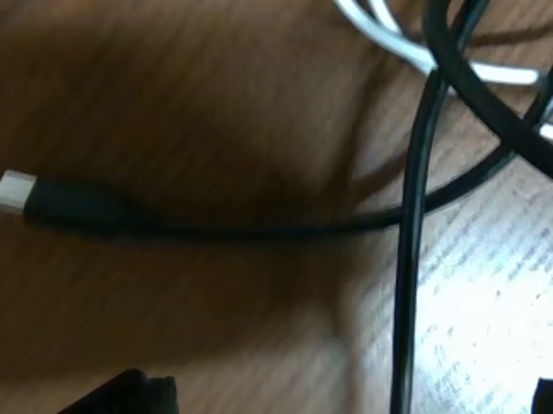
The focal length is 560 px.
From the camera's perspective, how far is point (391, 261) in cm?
13.3

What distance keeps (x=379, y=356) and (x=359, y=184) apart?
44 millimetres

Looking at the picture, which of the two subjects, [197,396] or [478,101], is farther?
[197,396]

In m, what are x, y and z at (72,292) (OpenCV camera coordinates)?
(-0.045, 0.019, 0.132)

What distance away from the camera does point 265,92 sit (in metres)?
0.127

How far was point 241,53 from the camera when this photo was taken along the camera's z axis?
0.411ft

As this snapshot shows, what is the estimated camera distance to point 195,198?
130 millimetres

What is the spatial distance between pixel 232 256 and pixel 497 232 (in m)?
0.065

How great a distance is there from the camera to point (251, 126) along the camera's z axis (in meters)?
0.128

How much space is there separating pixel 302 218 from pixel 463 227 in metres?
0.040

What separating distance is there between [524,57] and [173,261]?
0.315ft

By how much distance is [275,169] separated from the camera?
0.423ft

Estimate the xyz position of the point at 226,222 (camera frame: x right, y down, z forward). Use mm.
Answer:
(-11, 4, 131)

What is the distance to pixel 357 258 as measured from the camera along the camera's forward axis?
13.2 cm

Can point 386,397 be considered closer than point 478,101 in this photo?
No

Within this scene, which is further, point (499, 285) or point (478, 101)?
point (499, 285)

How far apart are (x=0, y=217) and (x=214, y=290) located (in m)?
0.049

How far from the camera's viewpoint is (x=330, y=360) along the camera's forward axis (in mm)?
136

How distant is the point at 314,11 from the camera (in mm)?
124

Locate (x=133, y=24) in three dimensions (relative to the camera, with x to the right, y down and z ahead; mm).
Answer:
(-30, -39, 124)
